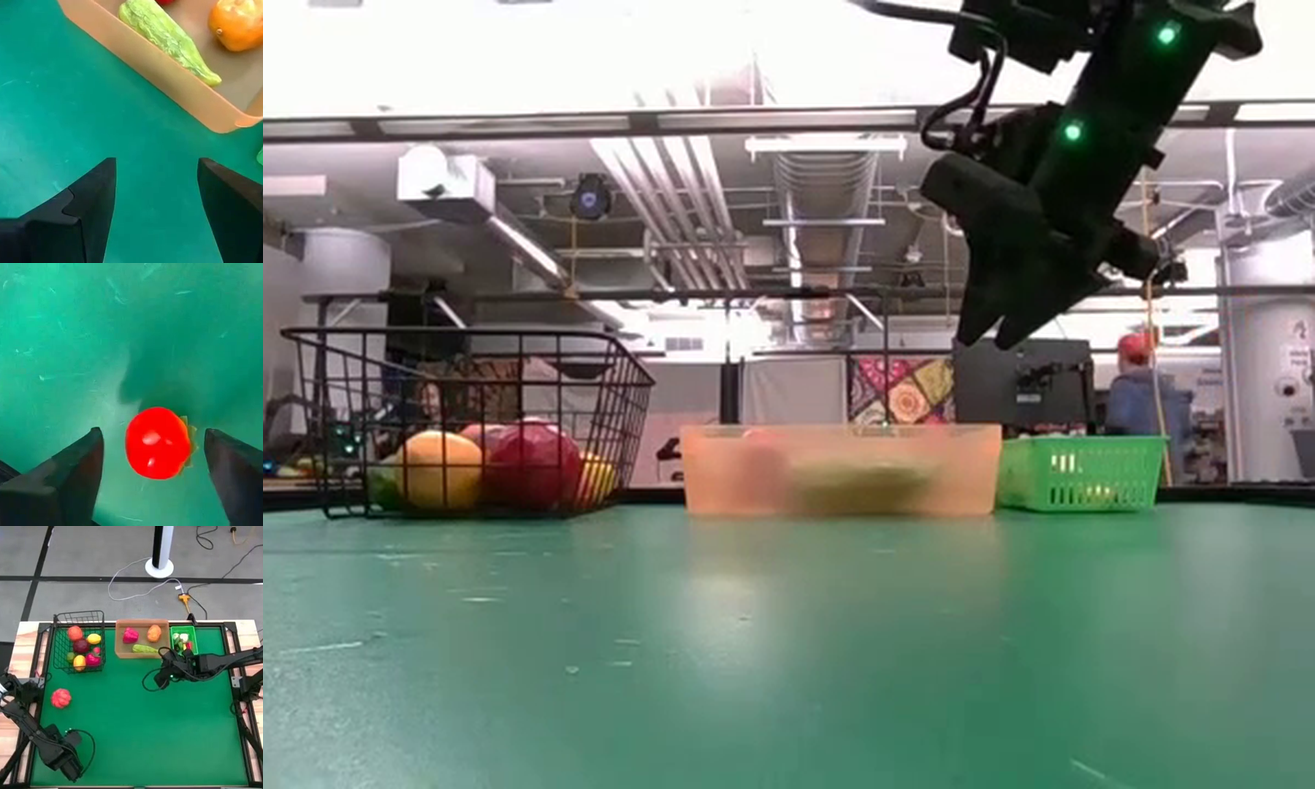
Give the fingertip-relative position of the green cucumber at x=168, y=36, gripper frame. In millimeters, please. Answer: 15 mm right, 59 mm up and 137 mm forward to get there.
